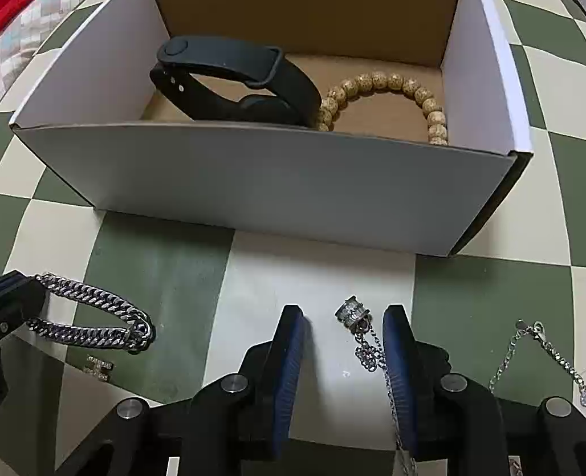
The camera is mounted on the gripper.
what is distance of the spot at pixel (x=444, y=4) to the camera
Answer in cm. 13.5
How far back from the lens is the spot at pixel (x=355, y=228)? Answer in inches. 4.9
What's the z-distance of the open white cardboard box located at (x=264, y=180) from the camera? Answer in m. 0.106
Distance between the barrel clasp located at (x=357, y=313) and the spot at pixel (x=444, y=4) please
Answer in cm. 15.4
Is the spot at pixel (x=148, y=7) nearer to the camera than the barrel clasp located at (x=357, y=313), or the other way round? barrel clasp located at (x=357, y=313)
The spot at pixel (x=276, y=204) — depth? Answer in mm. 120
